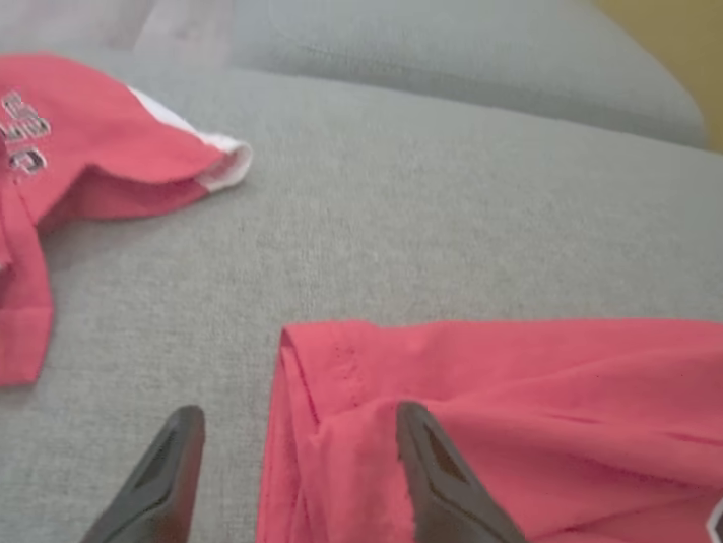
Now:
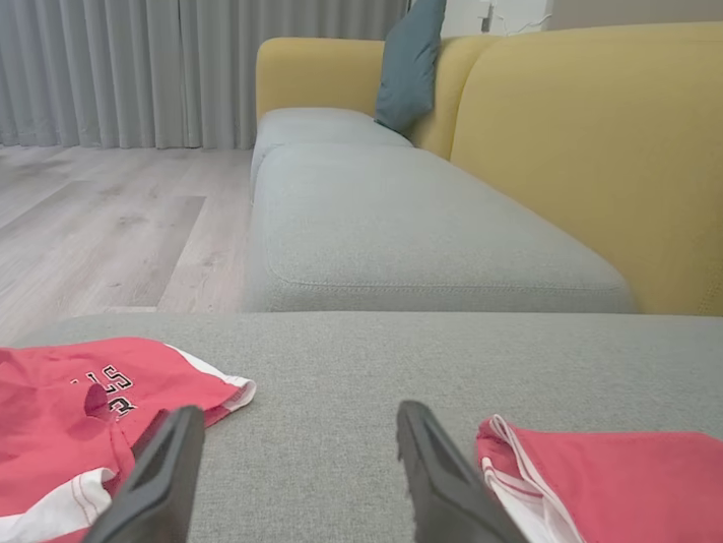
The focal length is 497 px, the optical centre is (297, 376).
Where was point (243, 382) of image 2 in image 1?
[231, 147]
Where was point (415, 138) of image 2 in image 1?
out of view
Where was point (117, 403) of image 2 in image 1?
[24, 157]
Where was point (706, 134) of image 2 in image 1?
out of view
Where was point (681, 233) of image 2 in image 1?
out of view
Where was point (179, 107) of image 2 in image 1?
out of view
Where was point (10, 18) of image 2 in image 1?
out of view
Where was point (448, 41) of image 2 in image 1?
out of view
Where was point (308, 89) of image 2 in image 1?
out of view
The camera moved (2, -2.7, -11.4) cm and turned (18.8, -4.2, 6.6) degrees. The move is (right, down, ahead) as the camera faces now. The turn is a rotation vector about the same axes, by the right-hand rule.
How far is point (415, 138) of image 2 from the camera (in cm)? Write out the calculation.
In image 1: out of view, so can't triangulate
Estimated depth: about 186.9 cm
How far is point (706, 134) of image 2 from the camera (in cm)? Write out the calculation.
In image 1: out of view, so can't triangulate
Estimated depth: about 64.0 cm
